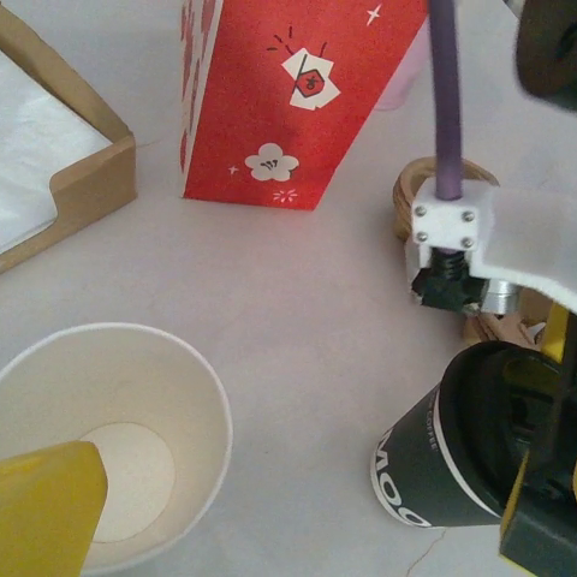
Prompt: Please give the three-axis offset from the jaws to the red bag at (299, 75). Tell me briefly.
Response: Roughly 22 millimeters left, 65 millimeters up and 233 millimeters forward.

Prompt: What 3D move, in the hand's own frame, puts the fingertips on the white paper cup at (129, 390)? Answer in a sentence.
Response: The hand-frame displacement from the fingertips to the white paper cup at (129, 390) is 103 millimeters left, 75 millimeters down and 119 millimeters forward.

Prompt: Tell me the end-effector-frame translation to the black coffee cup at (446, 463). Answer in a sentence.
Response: The TCP reaches the black coffee cup at (446, 463) after a tool-frame translation of 49 millimeters right, 89 millimeters down and 86 millimeters forward.

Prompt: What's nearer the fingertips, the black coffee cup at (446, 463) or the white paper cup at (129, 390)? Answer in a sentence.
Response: That's the black coffee cup.

